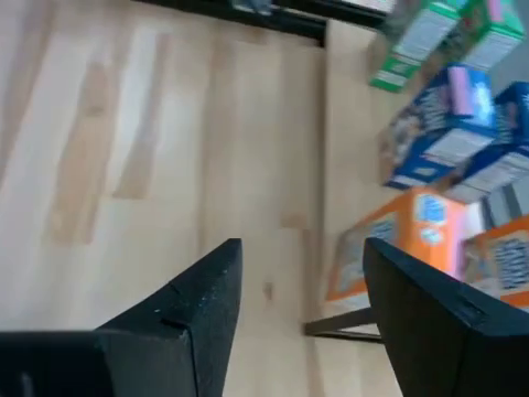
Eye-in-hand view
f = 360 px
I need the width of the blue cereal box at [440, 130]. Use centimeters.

Something like 7.9 cm.

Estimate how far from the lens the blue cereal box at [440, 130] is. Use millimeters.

Approximately 313 mm.

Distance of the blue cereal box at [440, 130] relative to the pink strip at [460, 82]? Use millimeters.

About 45 mm.

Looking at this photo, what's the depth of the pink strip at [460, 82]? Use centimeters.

Roughly 31.1 cm.

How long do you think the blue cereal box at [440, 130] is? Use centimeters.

I'd say 13.4 cm.

